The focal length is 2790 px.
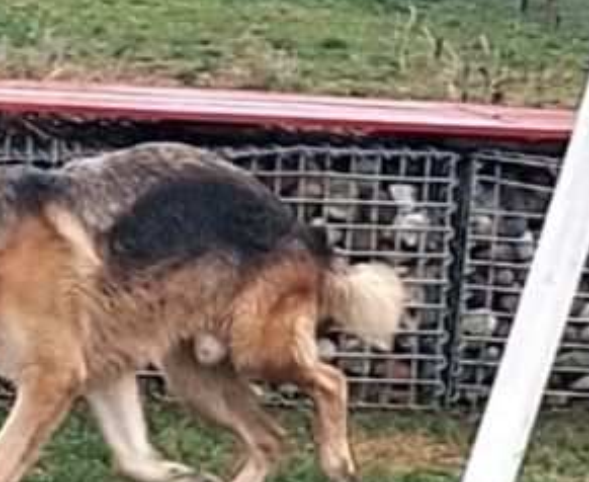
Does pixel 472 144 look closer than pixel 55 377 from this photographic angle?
No

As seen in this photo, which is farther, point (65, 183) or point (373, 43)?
point (373, 43)

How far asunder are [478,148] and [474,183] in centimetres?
10

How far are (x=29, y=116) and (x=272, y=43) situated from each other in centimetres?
648

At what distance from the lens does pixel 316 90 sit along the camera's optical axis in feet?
40.6

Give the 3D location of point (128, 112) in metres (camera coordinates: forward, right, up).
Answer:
(7.85, -0.47, 0.36)

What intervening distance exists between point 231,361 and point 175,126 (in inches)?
46.0

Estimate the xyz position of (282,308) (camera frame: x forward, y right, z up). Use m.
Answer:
(6.89, -0.03, -0.17)

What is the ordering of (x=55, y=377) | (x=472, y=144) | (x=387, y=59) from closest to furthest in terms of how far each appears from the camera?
(x=55, y=377)
(x=472, y=144)
(x=387, y=59)

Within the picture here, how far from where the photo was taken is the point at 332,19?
15515mm

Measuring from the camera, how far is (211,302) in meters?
6.86

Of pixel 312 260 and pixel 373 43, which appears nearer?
pixel 312 260

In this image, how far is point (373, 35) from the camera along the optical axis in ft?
48.9

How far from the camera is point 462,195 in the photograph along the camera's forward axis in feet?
26.4

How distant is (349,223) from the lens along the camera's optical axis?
8.02 meters

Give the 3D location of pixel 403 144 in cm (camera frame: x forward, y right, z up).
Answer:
(801, 31, 28)

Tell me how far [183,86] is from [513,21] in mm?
4298

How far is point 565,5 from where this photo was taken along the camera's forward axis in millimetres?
16468

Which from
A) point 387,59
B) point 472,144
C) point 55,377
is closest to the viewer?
point 55,377

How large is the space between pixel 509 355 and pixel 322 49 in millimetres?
7849

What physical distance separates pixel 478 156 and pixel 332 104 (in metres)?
0.78

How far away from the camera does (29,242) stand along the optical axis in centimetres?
663

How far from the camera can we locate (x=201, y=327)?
6898 millimetres
